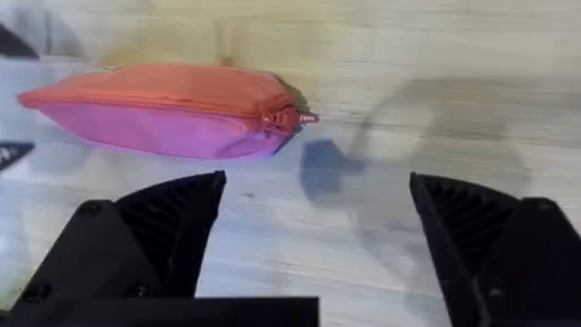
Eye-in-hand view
max dimension of the bag at [175, 110] = 25 cm
width of the bag at [175, 110] in scene = 8 cm
camera-to-bag at [175, 110] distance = 31 cm
